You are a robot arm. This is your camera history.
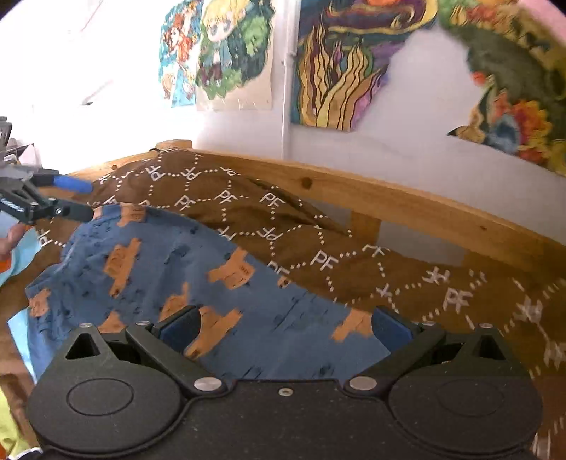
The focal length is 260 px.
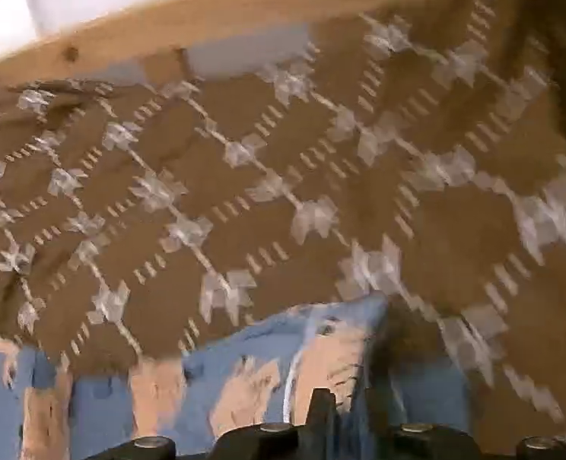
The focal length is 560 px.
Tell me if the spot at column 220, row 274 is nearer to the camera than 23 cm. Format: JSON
{"value": false}

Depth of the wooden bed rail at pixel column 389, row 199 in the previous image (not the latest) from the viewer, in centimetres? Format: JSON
{"value_cm": 34.9}

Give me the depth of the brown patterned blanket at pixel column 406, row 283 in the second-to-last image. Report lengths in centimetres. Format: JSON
{"value_cm": 31.4}

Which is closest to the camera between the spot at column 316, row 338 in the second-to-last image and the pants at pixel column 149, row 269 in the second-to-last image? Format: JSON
{"value": "spot at column 316, row 338 in the second-to-last image"}

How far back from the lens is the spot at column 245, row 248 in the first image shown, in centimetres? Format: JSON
{"value_cm": 38.2}

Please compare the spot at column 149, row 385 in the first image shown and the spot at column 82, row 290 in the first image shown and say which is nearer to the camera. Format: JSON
{"value": "spot at column 149, row 385 in the first image shown"}

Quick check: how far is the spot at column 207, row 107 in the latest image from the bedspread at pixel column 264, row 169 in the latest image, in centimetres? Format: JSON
{"value_cm": 13.1}

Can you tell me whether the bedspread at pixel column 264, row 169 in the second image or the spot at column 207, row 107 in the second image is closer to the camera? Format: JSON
{"value": "bedspread at pixel column 264, row 169 in the second image"}

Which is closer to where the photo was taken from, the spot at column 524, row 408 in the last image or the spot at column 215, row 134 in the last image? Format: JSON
{"value": "spot at column 524, row 408 in the last image"}

